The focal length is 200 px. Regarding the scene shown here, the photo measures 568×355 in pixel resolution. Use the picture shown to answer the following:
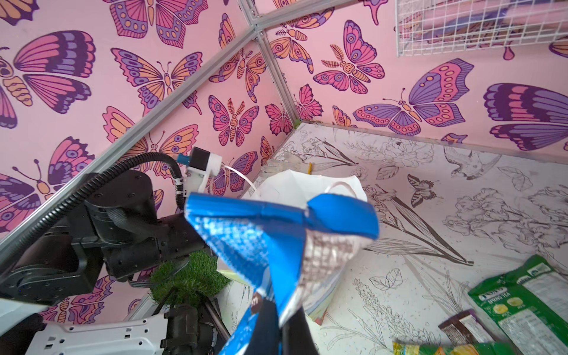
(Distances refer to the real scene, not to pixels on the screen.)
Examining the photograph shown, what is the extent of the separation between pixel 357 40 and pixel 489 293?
59.0cm

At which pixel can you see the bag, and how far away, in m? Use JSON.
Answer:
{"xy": [295, 184], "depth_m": 0.368}

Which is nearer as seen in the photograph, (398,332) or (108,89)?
(398,332)

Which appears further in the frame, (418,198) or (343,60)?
(343,60)

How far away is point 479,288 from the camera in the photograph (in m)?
0.35

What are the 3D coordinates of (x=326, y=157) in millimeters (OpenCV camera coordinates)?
(172, -53, 726)

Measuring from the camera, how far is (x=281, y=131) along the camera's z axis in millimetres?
941

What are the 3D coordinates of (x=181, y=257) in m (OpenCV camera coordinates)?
(-0.136, 0.111, 0.282)

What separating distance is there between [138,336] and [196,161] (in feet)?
1.14

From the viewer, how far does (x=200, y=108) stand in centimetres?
66.5

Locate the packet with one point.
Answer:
[261,234]

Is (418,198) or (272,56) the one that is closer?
(418,198)

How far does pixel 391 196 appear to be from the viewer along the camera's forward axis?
0.54 m

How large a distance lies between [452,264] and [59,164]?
898mm

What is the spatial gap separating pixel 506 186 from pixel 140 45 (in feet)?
3.06

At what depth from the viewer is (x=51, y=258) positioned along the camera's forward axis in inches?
8.08

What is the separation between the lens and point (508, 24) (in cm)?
25.8

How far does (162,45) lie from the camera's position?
21.86 inches

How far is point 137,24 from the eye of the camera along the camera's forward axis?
1.672ft
